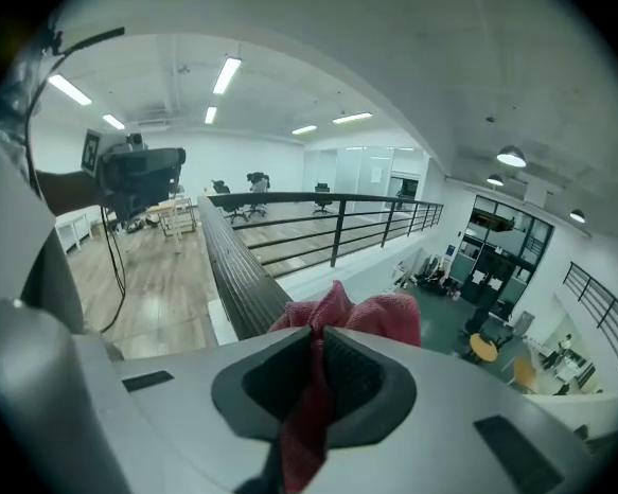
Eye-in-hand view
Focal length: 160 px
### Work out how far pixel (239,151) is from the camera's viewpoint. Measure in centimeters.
566.1 cm

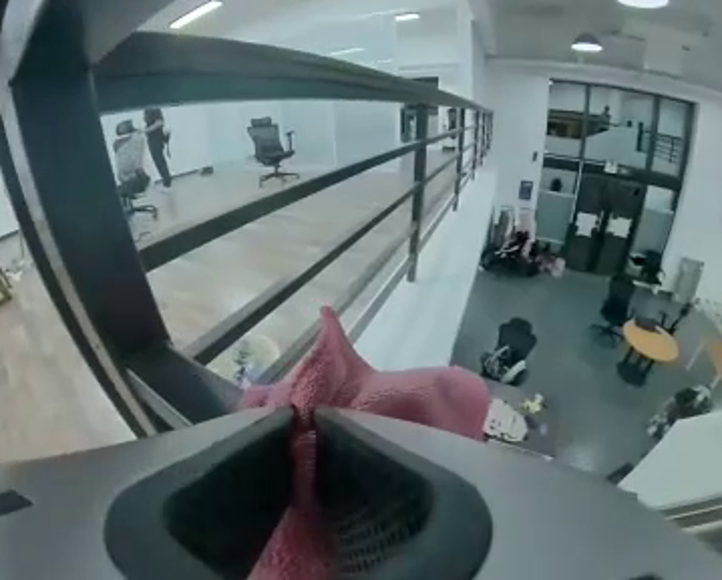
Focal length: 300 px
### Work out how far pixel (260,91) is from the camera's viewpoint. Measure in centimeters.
37.8 cm

